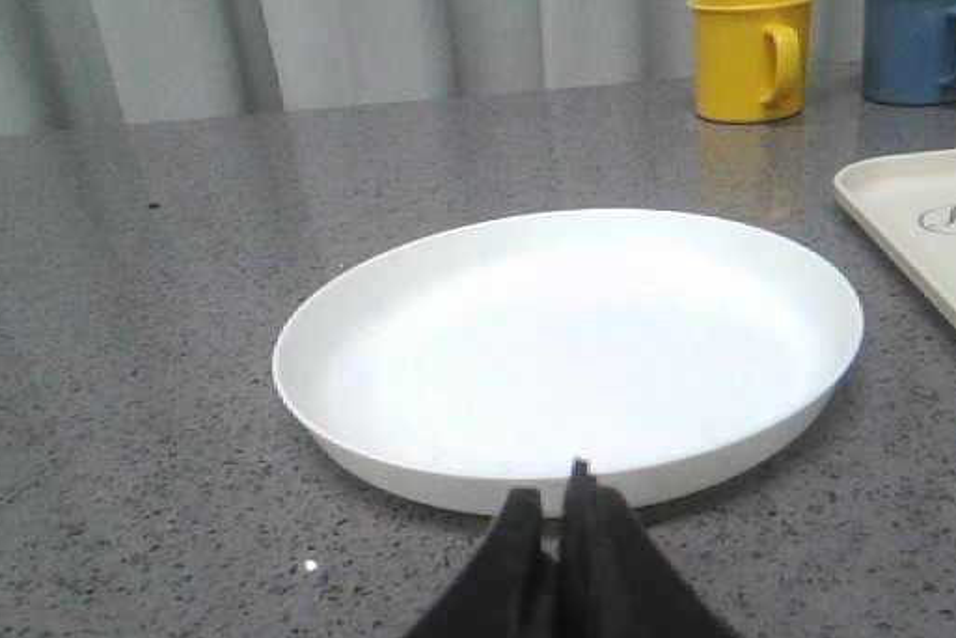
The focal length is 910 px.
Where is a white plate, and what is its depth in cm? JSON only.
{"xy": [567, 351], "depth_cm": 31.2}
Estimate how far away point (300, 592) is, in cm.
21.8
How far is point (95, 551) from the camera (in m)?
0.239
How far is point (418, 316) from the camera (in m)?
0.344
